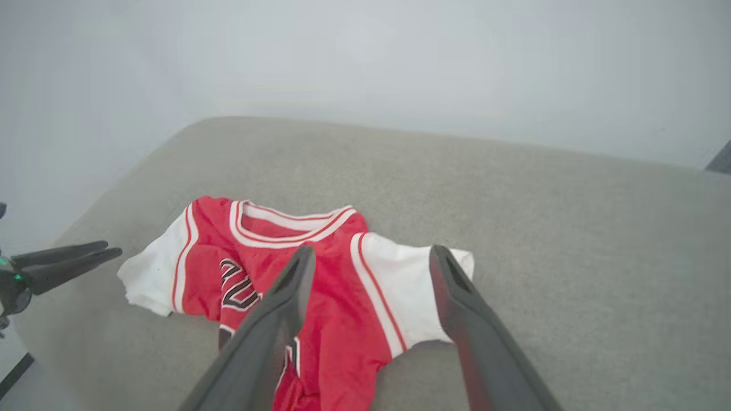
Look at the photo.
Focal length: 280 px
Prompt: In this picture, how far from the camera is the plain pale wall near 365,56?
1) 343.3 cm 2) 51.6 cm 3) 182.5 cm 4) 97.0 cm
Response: 2)

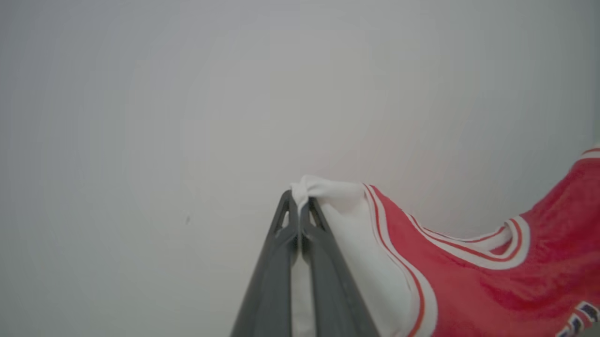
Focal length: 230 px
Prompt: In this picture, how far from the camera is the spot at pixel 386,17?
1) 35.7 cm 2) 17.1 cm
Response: 1)

